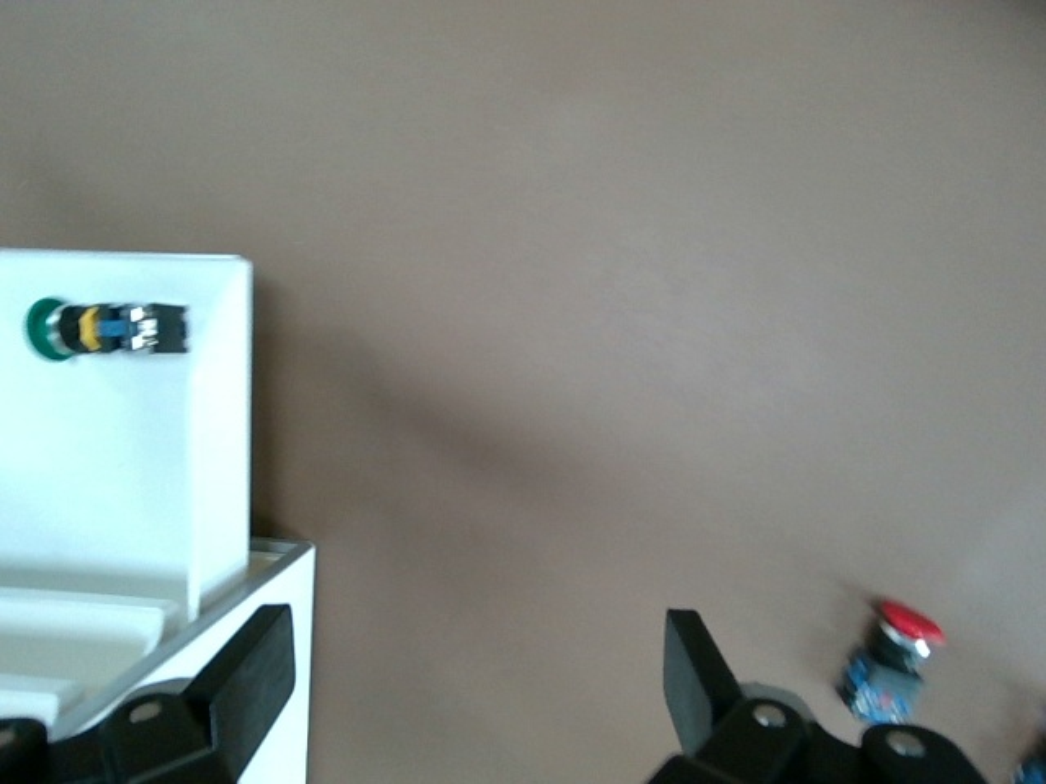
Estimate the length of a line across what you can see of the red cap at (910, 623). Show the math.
Real size: about 4.7 cm
Opposite edges: (880, 607), (944, 642)
Size in the image = sqrt((944 - 880)^2 + (642 - 607)^2) = 73 px
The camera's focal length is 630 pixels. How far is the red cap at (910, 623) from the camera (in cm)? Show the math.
Depth = focal length * real size / size in the image = 630 * 4.7 / 73 = 40.6 cm
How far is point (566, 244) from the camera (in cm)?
43.7
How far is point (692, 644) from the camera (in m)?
0.128
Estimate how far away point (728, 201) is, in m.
0.425
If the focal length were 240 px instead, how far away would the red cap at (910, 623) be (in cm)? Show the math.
Depth = focal length * real size / size in the image = 240 * 4.7 / 73 = 15.5 cm
